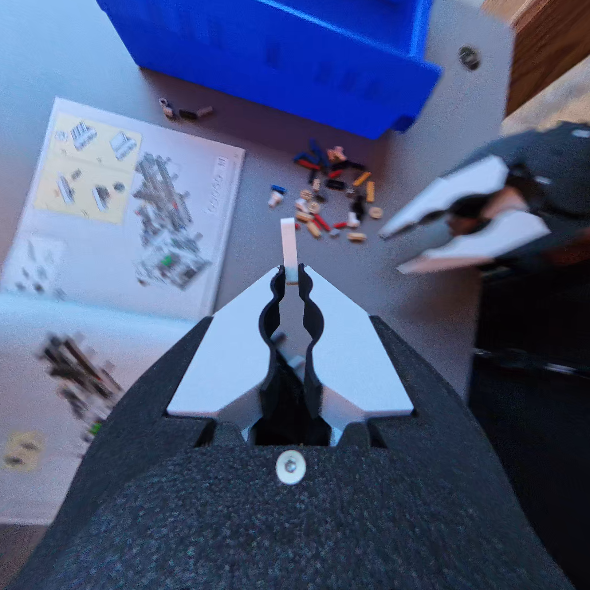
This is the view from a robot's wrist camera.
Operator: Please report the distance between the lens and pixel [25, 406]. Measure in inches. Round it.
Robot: About 8 in
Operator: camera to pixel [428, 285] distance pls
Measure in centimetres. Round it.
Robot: About 30 cm
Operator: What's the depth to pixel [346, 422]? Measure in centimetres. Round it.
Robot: About 7 cm
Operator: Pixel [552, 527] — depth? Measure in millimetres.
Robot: About 238 mm
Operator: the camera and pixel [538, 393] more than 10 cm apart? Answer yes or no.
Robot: Yes
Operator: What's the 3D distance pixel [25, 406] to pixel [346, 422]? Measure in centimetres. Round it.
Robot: About 29 cm
